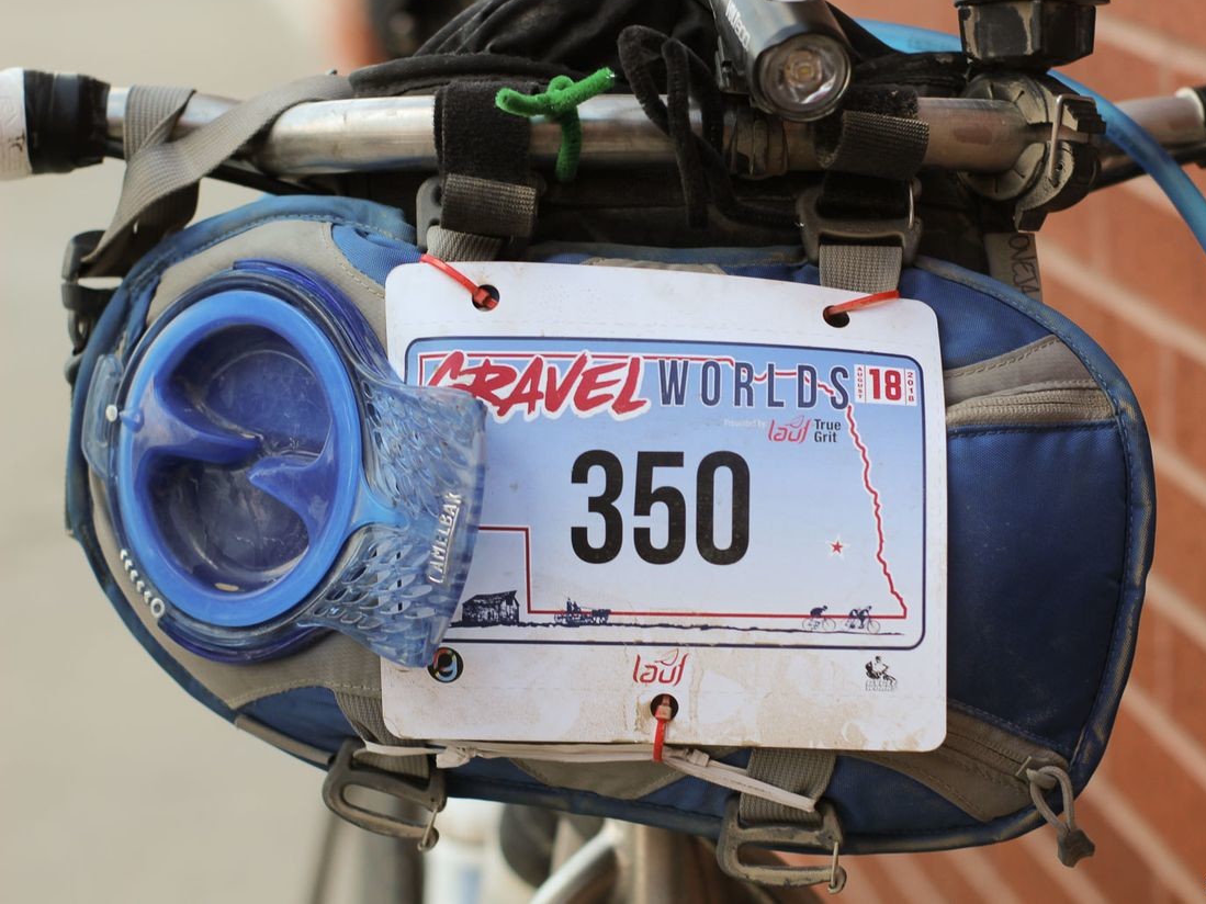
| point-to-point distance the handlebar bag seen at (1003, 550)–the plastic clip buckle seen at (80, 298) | 36.3cm |
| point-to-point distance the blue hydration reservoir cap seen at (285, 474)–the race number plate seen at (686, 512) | 13.7cm |
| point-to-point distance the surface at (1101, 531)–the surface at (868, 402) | 9.4cm |
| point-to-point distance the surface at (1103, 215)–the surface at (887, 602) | 59.2cm |
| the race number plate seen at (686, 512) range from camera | 79.6cm |
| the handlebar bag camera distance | 81.0cm |
